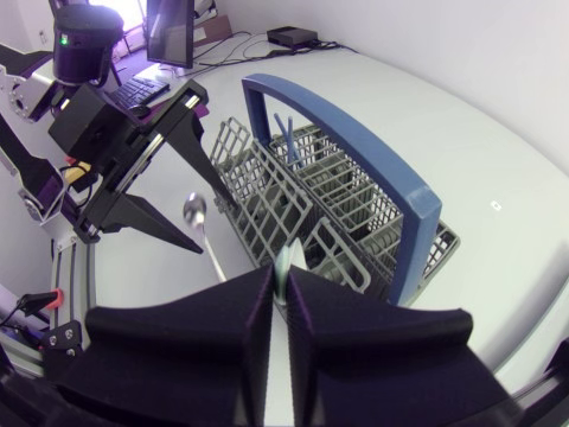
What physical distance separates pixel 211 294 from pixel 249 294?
0.033 feet

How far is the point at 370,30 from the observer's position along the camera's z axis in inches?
27.17

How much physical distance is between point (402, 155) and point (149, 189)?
18.57 inches

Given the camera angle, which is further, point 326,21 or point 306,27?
point 306,27

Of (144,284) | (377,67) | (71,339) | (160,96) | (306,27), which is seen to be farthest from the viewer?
(306,27)

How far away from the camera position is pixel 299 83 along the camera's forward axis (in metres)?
0.672

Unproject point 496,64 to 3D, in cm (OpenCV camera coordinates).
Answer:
(47.9, -32.6, 39.4)

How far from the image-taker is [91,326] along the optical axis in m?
0.036

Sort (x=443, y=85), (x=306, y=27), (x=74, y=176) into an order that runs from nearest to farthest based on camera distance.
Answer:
(x=74, y=176) → (x=443, y=85) → (x=306, y=27)

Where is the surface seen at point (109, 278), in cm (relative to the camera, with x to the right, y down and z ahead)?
(-27.7, 10.6, 35.5)

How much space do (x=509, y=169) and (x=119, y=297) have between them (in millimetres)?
694

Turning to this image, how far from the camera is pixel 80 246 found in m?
0.357

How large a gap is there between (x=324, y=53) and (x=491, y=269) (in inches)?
33.70

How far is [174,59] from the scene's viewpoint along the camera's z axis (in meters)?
0.824

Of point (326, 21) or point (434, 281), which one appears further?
point (326, 21)

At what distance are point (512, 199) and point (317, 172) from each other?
356 millimetres

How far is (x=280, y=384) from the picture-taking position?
0.789 ft

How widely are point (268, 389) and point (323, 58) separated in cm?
90.5

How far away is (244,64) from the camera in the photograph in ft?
2.826

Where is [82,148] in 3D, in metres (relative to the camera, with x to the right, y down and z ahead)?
(-0.132, -0.040, 0.136)

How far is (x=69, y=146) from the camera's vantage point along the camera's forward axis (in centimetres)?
12.1

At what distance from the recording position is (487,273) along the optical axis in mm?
269

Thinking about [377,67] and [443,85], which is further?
[377,67]
